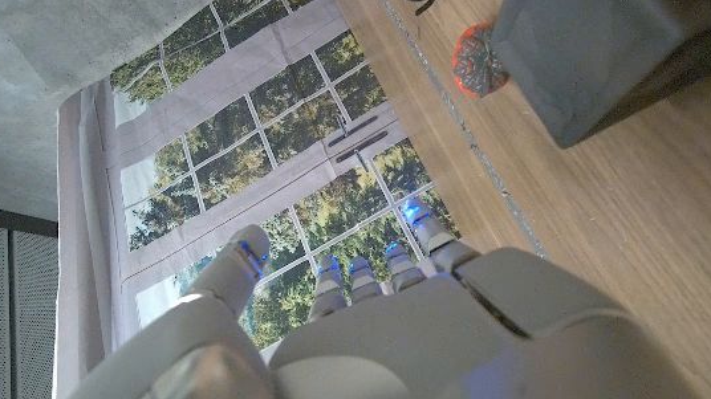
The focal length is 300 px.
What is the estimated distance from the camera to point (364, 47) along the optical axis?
0.688 metres

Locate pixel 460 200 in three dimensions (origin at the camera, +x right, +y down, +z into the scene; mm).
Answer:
(163, 3, 457)

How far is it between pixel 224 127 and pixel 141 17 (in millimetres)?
464

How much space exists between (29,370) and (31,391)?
6.7cm

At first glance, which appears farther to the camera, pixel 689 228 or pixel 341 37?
pixel 341 37

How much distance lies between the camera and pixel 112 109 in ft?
2.908

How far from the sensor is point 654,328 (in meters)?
0.179

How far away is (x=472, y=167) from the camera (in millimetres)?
360

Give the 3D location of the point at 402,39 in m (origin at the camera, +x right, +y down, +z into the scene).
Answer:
(0.064, -0.197, 0.415)

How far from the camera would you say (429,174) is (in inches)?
23.06

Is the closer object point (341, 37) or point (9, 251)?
point (341, 37)

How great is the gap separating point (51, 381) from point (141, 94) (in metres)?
1.030

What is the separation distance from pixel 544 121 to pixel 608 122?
0.81 inches

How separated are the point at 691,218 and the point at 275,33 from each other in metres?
0.893

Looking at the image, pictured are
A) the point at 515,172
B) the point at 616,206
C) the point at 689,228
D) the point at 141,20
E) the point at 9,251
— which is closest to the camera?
the point at 689,228

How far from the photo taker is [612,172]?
16.6cm

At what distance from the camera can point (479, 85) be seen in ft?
0.669

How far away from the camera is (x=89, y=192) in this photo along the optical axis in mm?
776

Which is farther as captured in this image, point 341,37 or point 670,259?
point 341,37

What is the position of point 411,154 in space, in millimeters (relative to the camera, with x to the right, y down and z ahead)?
(117, -84, 625)

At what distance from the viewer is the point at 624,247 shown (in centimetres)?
17.8

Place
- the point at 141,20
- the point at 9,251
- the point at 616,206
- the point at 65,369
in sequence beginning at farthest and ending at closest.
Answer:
the point at 9,251 > the point at 141,20 > the point at 65,369 > the point at 616,206

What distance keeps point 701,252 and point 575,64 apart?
0.387 feet
